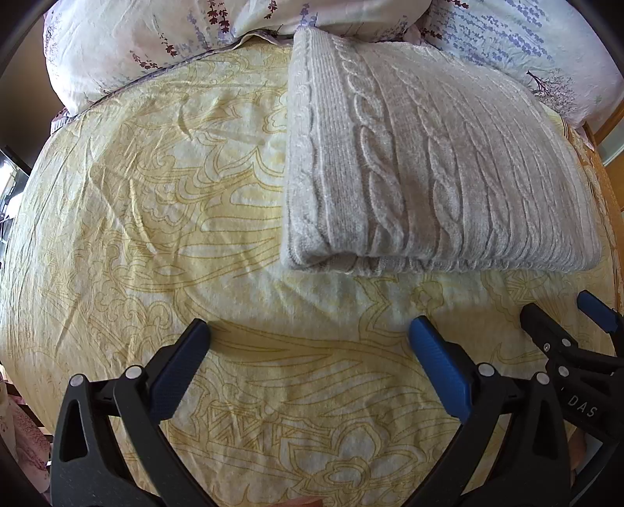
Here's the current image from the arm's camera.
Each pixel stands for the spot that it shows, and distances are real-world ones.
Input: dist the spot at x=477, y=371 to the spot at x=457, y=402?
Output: ~1.4cm
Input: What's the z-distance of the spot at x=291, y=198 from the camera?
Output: ~11.3cm
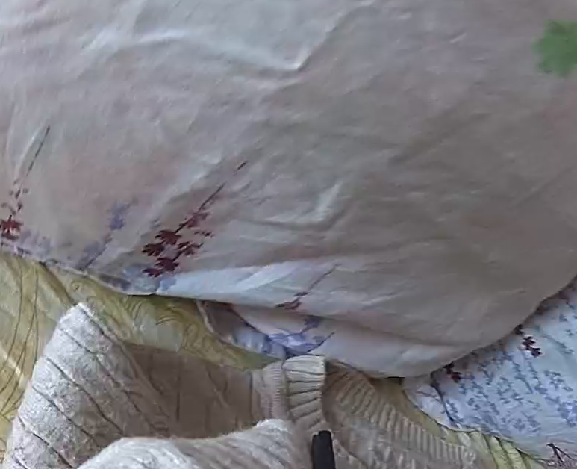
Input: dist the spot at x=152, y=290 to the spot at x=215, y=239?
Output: ~5.4cm
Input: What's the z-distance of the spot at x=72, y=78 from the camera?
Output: ~11.3cm
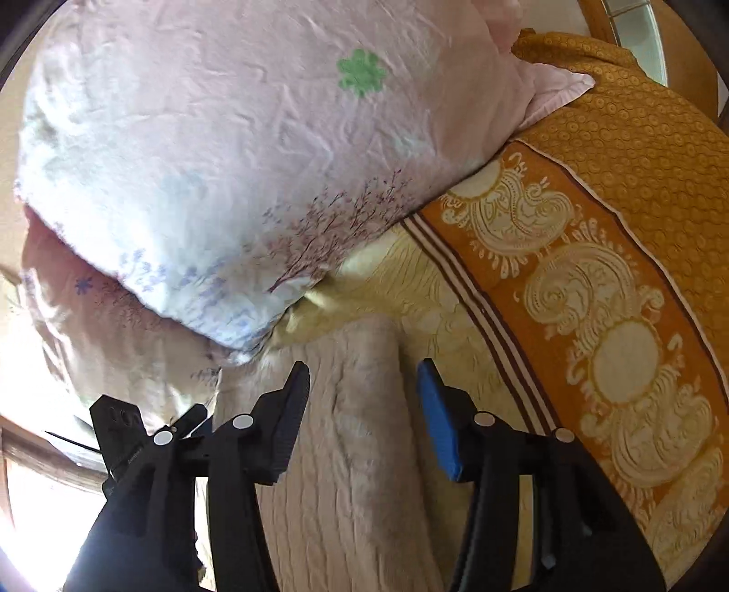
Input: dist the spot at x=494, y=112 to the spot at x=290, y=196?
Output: ~14.8cm
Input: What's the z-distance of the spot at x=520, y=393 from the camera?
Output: ~12.2cm
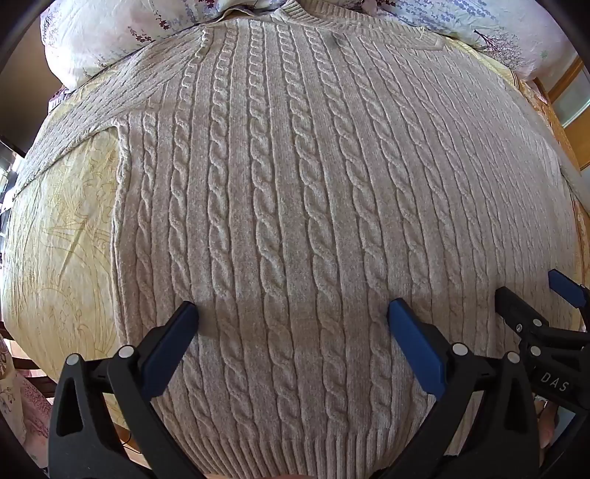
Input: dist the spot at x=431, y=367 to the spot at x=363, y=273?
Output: ~6.7cm
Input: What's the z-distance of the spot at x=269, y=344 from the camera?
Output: ~11.5cm
